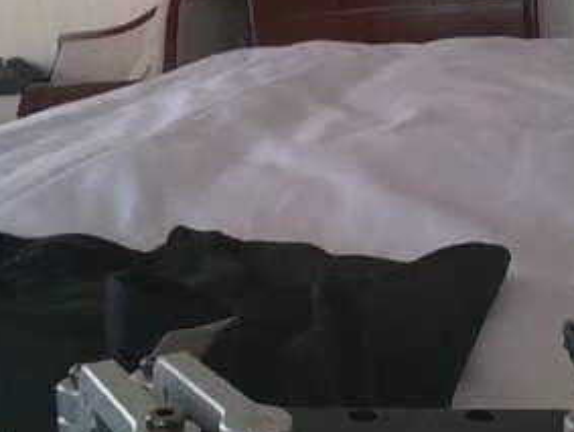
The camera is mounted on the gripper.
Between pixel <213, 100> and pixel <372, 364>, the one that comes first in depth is pixel <372, 364>.
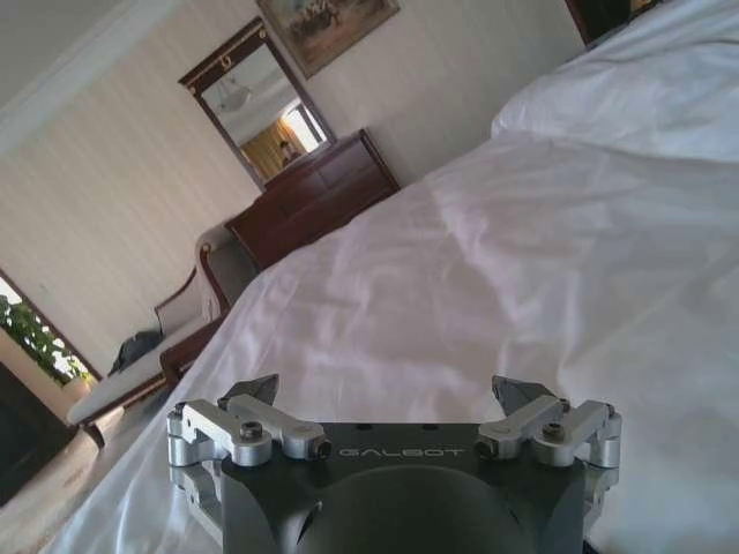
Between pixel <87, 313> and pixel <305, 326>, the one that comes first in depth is pixel <305, 326>.
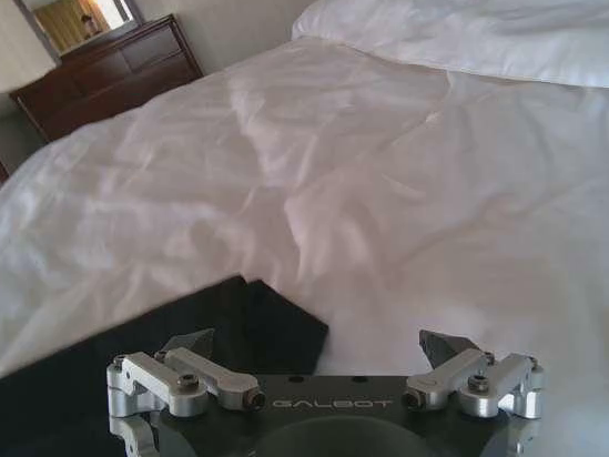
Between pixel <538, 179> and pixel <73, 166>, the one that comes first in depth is pixel <538, 179>.
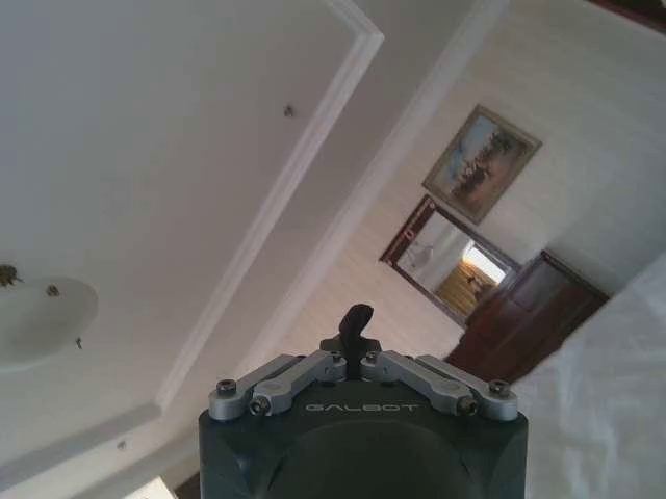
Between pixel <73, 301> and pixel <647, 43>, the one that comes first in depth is pixel <73, 301>.
